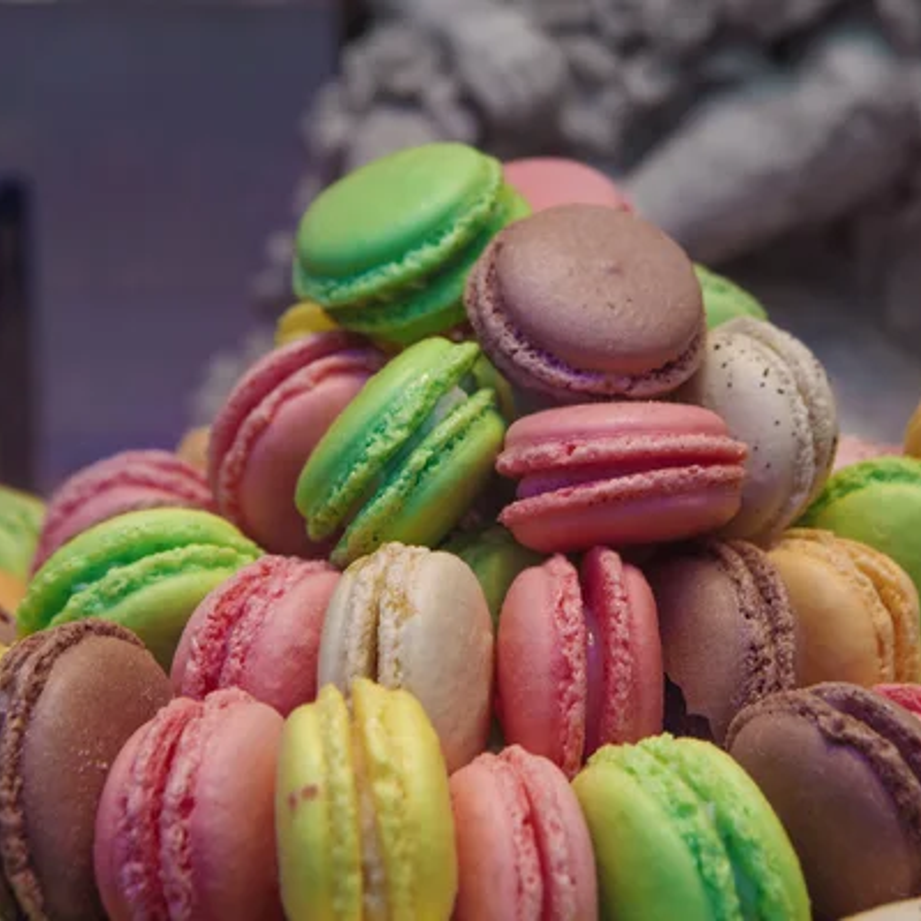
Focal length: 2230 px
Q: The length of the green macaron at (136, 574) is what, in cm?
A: 4.5 centimeters
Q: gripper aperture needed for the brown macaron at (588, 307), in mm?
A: 44 millimeters
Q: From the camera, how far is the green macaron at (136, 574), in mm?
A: 403 millimeters
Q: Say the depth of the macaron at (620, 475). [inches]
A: 15.3 inches
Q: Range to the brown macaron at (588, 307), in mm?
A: 406 millimeters
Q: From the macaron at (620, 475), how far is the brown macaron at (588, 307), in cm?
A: 3.5 centimeters
